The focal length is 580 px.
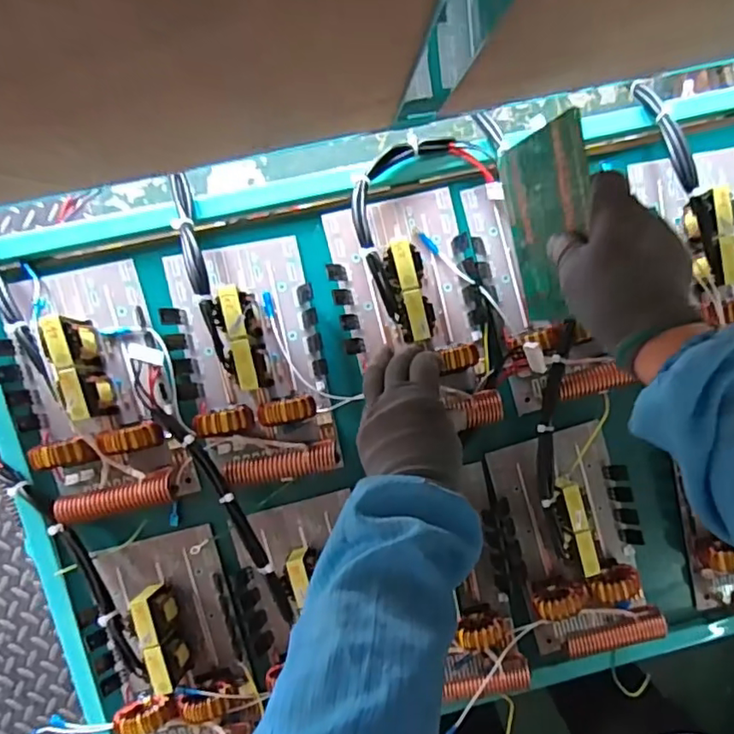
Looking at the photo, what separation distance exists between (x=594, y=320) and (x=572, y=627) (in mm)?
355

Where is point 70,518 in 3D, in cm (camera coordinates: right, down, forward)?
(-24.9, 13.2, 51.4)

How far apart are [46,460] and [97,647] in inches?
7.39

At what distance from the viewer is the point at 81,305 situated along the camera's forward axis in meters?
0.585

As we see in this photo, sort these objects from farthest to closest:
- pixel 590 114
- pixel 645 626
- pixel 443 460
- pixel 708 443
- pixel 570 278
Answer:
pixel 590 114, pixel 645 626, pixel 443 460, pixel 570 278, pixel 708 443

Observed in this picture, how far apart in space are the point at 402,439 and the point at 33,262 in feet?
1.276

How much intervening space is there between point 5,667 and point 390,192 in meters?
1.018

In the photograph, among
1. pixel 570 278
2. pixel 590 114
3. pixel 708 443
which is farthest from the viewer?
pixel 590 114

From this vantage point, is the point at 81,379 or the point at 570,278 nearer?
the point at 570,278

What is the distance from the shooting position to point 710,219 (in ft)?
1.740

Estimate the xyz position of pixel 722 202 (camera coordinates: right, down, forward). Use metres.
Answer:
(0.336, -0.153, 0.529)

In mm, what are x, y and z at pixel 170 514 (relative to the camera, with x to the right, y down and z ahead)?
(-186, 145, 567)

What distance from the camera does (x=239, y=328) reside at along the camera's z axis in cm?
52.8

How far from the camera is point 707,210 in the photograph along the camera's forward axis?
531 millimetres

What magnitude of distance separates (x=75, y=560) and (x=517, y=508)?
1.372 feet

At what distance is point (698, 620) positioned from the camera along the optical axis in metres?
0.564

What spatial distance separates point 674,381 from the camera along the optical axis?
31.3 cm

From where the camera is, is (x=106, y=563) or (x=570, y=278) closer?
(x=570, y=278)

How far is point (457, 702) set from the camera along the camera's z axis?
511 mm

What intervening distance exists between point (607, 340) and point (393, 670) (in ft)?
0.805

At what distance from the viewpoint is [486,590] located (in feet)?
1.836

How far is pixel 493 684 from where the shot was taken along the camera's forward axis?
50.5 cm

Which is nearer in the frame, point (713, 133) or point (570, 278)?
point (570, 278)
